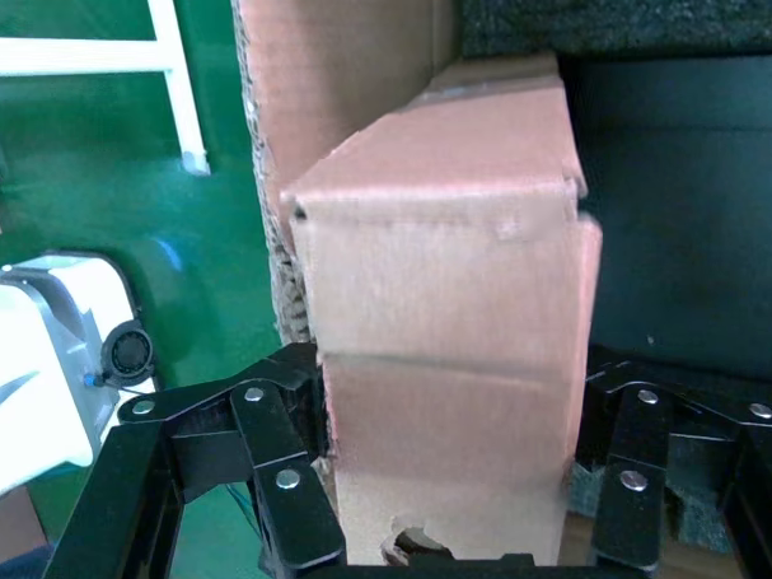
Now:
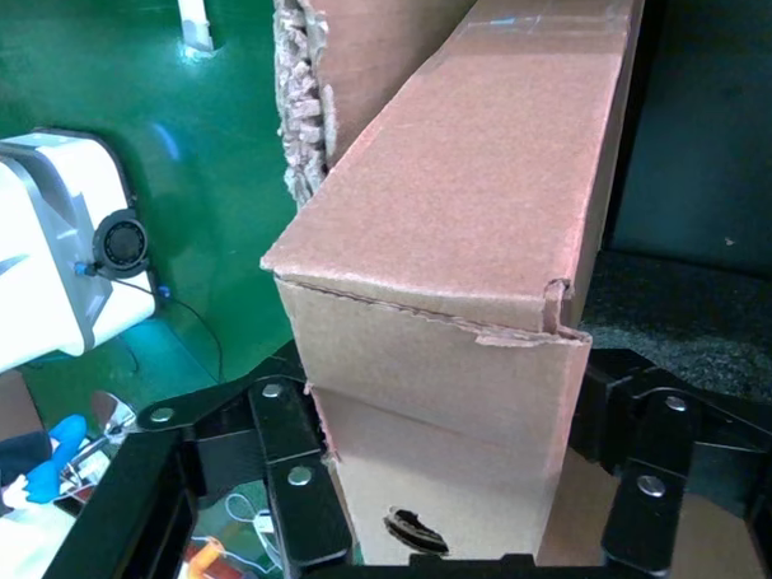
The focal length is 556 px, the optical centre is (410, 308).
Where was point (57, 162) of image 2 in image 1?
[68, 281]
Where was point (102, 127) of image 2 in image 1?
[108, 247]
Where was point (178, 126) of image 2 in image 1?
[179, 240]
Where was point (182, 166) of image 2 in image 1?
[183, 276]
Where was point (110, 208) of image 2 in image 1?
[116, 320]
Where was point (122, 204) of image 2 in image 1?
[128, 315]
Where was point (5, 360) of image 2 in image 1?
[15, 477]
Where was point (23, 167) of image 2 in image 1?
[36, 289]
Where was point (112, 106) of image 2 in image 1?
[118, 227]
